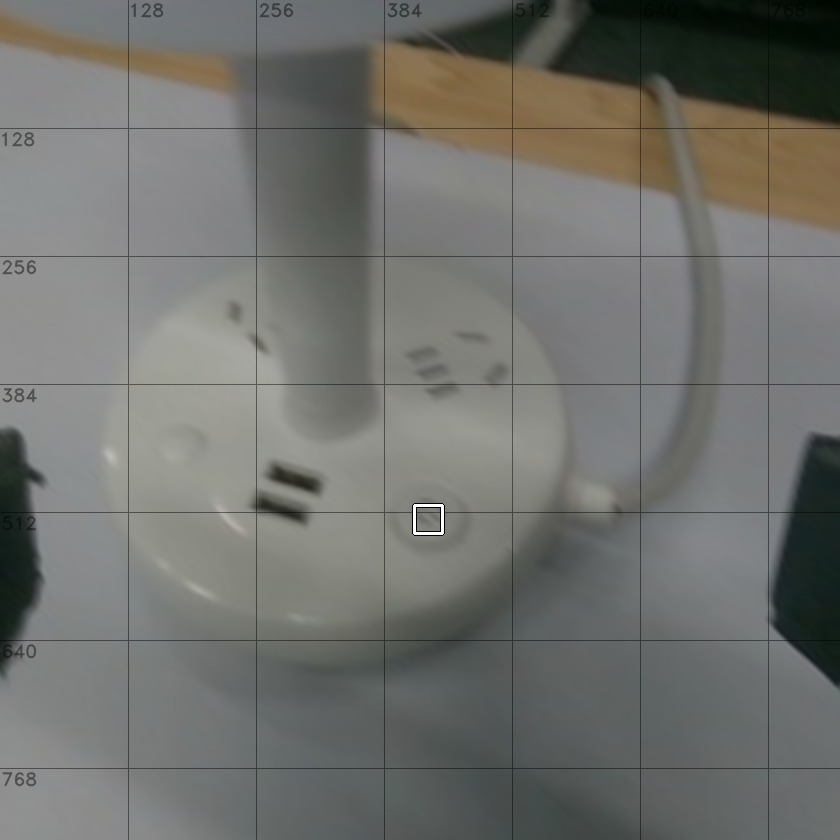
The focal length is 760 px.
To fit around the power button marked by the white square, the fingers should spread 1.6 cm.
